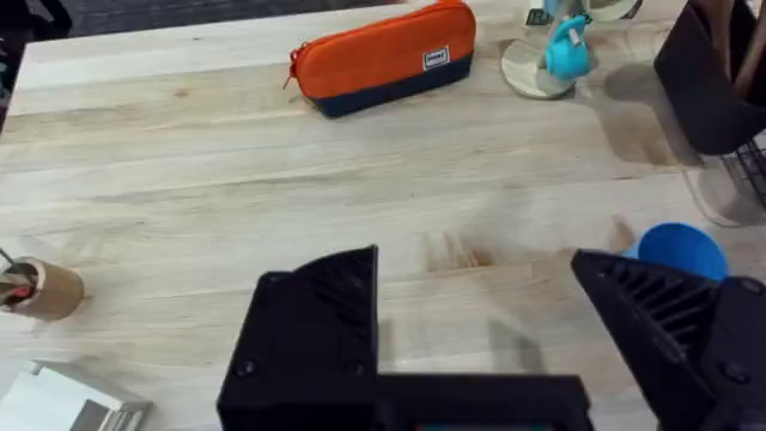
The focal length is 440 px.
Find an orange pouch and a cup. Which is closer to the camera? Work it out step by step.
Orange pouch: pixel (381, 61), depth ≈ 52.9 cm
Cup: pixel (674, 246), depth ≈ 41.3 cm
Comparison: 41.3 < 52.9
Closer: cup
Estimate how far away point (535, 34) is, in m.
0.609
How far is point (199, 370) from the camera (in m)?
0.466
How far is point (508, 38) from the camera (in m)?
0.612
